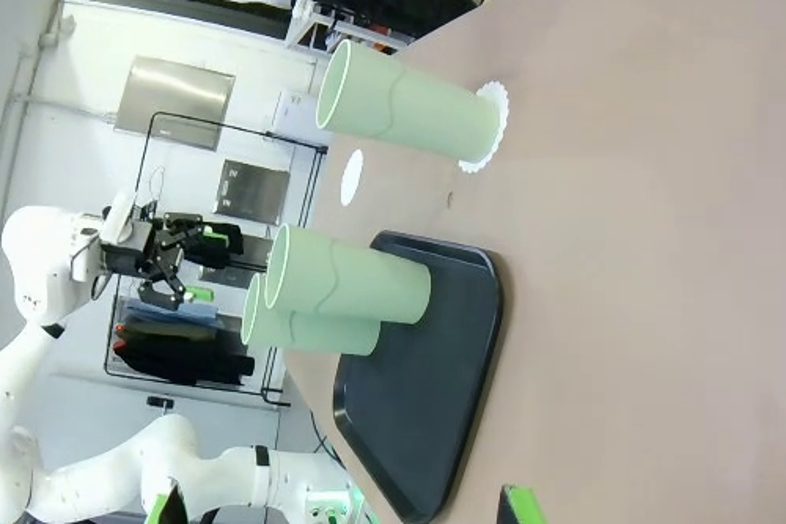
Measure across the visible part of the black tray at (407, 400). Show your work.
True size ≈ 26.5 cm
Edges: (382, 490), (449, 242)
Size in pixels = √((449 - 382)² + (490 - 242)²) = 257 px
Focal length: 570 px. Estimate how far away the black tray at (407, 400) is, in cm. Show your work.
Depth = focal length × true size / size in pixels = 570 × 26.5 / 257 = 58.8 cm
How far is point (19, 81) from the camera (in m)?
3.337
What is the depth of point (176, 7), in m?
3.757
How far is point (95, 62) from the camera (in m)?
3.665
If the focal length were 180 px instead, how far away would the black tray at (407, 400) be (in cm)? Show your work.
Depth = focal length × true size / size in pixels = 180 × 26.5 / 257 = 18.6 cm
